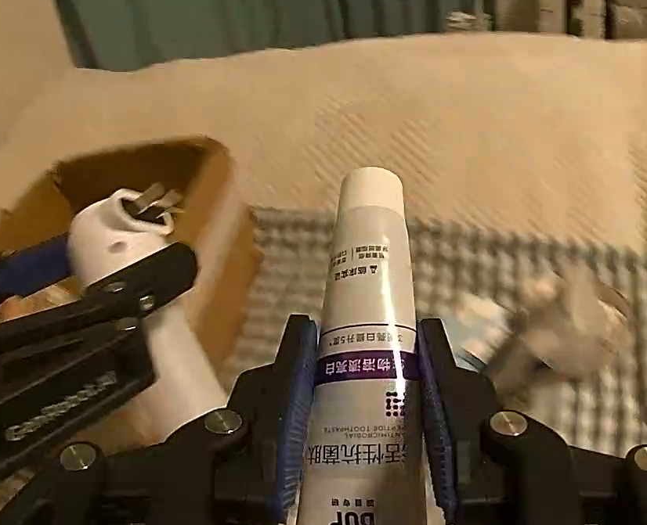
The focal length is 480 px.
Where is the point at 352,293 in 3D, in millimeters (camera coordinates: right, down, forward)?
(8, 8, 129)

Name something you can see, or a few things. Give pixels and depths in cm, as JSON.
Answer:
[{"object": "white BOP toothpaste tube", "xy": [366, 347], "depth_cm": 11.6}, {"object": "box", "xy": [209, 221], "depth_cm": 36.6}]

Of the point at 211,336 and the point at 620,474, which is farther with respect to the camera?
the point at 211,336

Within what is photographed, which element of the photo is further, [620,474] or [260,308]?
[260,308]

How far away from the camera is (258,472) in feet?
0.245

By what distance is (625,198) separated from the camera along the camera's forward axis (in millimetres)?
416

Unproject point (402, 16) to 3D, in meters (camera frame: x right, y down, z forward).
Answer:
(0.384, -1.230, 2.183)

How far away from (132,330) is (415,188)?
391mm

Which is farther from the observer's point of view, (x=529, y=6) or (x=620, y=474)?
(x=529, y=6)

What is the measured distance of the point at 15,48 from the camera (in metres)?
0.863

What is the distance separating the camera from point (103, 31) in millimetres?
1114

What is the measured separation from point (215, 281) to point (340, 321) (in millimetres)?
259

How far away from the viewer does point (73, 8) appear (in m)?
0.978

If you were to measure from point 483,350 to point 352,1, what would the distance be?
91.84 inches

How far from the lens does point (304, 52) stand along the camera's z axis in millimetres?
725

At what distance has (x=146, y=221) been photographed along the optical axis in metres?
0.185

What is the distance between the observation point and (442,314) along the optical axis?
39.8 centimetres

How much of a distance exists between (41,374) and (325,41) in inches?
98.59
